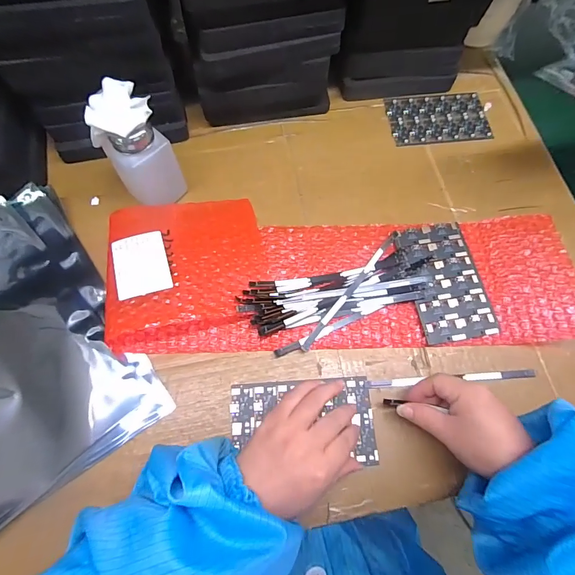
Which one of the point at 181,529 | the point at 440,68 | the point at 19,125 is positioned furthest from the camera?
the point at 440,68

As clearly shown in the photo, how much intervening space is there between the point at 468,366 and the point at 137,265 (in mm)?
348

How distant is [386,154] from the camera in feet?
1.513

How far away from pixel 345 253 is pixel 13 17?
0.357 meters

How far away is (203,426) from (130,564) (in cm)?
12.5

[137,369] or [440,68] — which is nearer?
[137,369]

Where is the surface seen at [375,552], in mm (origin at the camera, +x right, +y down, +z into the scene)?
(85, 256, 346)

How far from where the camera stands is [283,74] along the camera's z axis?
16.02 inches

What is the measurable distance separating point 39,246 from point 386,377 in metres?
0.393

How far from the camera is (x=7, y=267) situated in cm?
39.7

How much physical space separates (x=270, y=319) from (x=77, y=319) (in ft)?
0.636

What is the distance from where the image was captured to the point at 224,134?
0.462 metres

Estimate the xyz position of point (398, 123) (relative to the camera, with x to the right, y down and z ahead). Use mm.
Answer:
(147, -218, 475)

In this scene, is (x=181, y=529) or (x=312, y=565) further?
(x=312, y=565)

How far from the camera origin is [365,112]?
1.580 feet

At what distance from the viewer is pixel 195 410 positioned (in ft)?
1.128

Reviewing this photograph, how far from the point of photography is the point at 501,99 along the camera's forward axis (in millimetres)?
496

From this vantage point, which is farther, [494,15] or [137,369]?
[494,15]

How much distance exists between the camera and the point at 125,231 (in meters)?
0.375

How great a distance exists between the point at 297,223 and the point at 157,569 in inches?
12.96

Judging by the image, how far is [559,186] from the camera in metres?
0.440

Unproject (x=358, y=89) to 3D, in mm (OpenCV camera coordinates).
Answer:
(95, -264, 479)

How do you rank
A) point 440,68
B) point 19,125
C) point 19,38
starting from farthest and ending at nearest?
1. point 440,68
2. point 19,125
3. point 19,38
